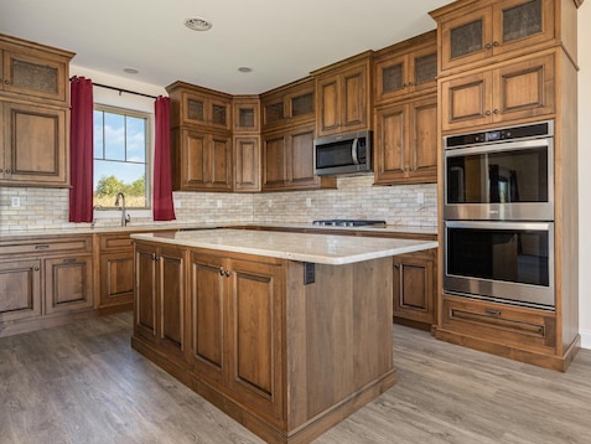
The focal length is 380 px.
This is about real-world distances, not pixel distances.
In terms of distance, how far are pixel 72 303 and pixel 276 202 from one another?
3070 millimetres

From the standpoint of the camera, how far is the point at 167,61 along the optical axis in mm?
4242

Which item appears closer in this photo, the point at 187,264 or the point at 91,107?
the point at 187,264

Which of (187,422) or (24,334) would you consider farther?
(24,334)

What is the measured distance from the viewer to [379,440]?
1.86 metres

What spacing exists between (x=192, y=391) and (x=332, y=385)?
930 millimetres

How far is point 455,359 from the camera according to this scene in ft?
9.45

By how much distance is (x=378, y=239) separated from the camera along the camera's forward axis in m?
2.20

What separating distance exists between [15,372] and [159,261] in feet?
4.09

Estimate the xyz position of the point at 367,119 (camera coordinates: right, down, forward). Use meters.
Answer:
(0.78, -1.11, 4.15)

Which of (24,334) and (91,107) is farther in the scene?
(91,107)

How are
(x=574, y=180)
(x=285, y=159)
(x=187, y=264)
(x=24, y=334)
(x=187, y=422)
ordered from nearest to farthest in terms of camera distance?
(x=187, y=422) < (x=187, y=264) < (x=574, y=180) < (x=24, y=334) < (x=285, y=159)

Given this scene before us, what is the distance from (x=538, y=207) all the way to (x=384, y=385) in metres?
1.64

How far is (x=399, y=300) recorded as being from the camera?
372 cm

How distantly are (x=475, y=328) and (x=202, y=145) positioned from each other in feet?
12.9

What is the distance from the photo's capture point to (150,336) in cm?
291

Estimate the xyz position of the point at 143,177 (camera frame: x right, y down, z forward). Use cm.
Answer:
(-203, -59, 510)

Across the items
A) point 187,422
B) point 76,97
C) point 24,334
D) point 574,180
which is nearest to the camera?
point 187,422

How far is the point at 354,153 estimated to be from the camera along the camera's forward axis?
13.9ft

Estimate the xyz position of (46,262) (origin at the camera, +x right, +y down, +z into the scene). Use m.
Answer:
(-2.41, 0.39, 3.72)

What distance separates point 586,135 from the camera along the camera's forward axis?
3047 millimetres

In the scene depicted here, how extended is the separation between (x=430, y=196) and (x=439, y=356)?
1771mm

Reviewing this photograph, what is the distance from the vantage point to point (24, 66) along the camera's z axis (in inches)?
147
